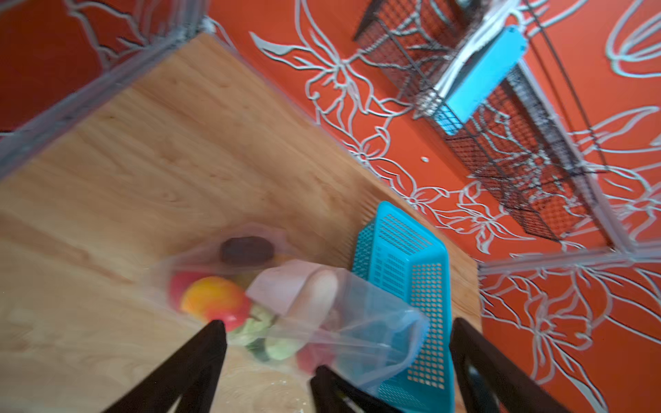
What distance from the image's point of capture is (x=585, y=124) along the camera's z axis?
1.520 feet

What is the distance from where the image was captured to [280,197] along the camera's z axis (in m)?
0.495

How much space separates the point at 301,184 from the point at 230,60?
1.012ft

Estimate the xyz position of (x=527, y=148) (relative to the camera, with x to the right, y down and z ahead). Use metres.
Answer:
(0.442, -0.108, 0.534)

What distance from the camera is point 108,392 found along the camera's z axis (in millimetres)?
275

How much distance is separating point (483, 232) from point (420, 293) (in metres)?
0.379

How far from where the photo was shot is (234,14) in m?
0.504

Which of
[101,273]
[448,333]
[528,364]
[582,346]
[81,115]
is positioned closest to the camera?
[101,273]

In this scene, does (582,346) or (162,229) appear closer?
(162,229)

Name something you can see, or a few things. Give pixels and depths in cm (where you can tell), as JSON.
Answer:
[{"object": "zip-top bag", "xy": [357, 332]}, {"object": "teal basket", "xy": [404, 257], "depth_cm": 65.8}]

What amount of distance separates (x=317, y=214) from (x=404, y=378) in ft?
1.315

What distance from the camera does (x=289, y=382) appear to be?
1.289ft

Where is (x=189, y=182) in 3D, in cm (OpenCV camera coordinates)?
(-25.2, -2.6, 39.8)

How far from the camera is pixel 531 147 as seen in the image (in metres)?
0.529

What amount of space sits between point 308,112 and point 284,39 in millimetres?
170

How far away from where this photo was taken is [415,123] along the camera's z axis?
0.578 metres

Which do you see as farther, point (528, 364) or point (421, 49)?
point (528, 364)

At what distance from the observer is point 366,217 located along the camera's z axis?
2.068 feet
